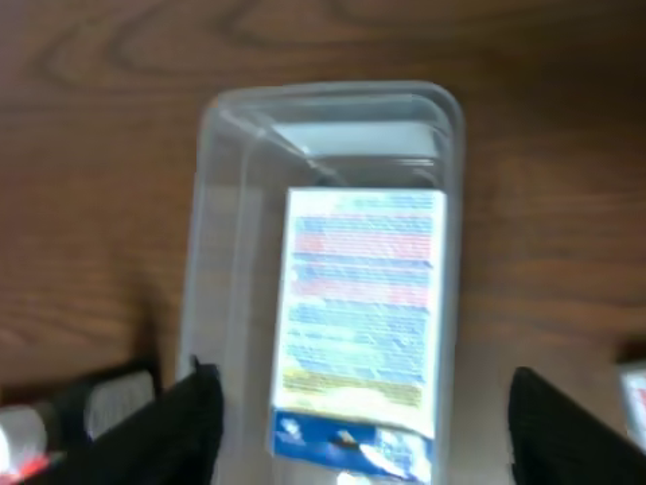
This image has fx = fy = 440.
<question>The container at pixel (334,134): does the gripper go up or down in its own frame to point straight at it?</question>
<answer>up</answer>
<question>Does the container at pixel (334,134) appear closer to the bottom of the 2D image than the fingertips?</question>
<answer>no</answer>
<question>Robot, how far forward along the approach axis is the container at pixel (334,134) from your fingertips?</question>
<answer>17.8 centimeters</answer>
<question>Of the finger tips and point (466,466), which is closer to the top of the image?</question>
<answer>the finger tips</answer>
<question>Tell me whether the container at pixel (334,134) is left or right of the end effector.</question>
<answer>left</answer>
